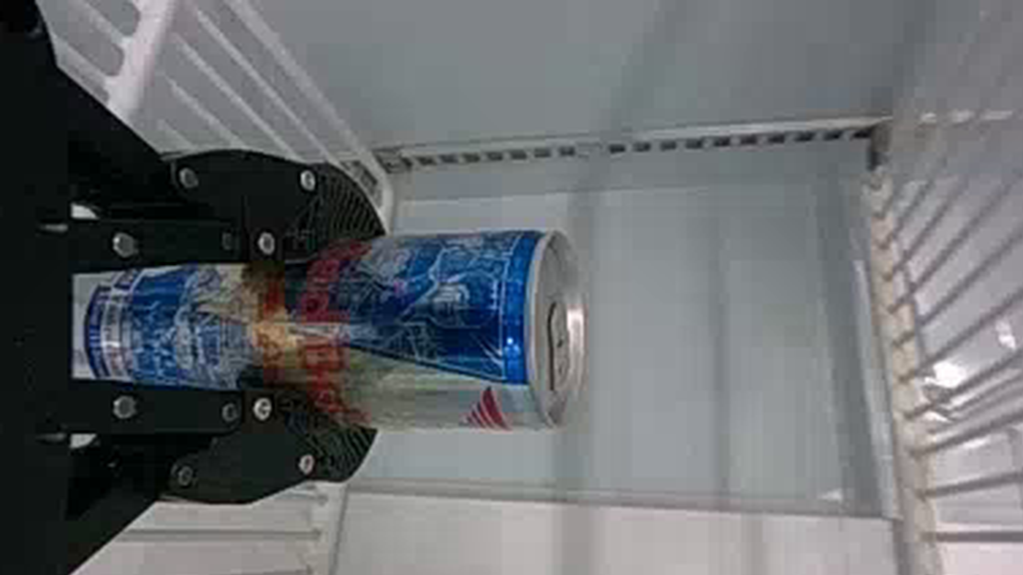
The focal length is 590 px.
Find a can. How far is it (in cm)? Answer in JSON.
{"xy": [421, 326], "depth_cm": 14.8}
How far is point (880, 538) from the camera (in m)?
0.256
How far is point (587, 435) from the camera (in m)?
0.315
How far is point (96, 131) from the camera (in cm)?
10.5
